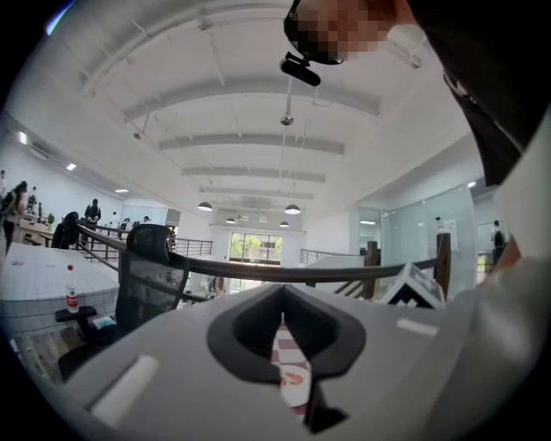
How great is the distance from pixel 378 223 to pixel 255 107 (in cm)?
478.6

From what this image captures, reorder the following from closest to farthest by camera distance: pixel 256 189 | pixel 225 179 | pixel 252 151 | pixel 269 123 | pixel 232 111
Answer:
pixel 232 111 → pixel 269 123 → pixel 252 151 → pixel 225 179 → pixel 256 189

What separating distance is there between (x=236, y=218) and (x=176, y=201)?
262.6 cm

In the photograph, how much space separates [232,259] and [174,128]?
202.91 inches

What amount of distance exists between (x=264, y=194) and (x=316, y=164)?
2394mm

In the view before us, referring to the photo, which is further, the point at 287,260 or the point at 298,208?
the point at 287,260

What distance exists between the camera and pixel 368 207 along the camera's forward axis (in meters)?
3.45

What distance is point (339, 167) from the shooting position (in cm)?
361.8

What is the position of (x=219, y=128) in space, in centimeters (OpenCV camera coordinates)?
(-145.6, -224.8, 264.8)

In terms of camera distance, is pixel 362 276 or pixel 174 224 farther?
pixel 174 224

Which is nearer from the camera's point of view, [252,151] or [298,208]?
[252,151]

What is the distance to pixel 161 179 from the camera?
3241mm

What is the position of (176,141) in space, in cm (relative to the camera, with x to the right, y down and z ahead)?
(-291.4, -223.9, 280.4)

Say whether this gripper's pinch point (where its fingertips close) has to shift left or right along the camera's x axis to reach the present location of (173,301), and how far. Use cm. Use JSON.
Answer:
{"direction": "left", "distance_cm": 46.5}

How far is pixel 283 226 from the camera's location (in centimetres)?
577.0

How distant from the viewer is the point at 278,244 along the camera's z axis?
574.1cm

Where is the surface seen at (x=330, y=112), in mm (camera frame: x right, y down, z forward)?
(1024, -2175, 2079)

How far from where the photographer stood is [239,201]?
576.0 centimetres

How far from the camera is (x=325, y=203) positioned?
453.7 centimetres

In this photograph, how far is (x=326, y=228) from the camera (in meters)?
4.54

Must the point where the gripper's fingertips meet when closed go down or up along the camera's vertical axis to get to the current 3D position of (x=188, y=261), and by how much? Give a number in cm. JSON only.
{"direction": "down", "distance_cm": 13.7}

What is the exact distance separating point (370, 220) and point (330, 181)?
1.90 m

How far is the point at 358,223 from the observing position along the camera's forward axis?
3346 millimetres

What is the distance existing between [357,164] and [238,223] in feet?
16.83

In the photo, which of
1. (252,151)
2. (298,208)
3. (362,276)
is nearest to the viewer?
(362,276)

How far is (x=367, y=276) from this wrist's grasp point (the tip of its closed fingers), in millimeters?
815

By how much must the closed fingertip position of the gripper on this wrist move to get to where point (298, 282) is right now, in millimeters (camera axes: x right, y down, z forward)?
(94, 279, 544)
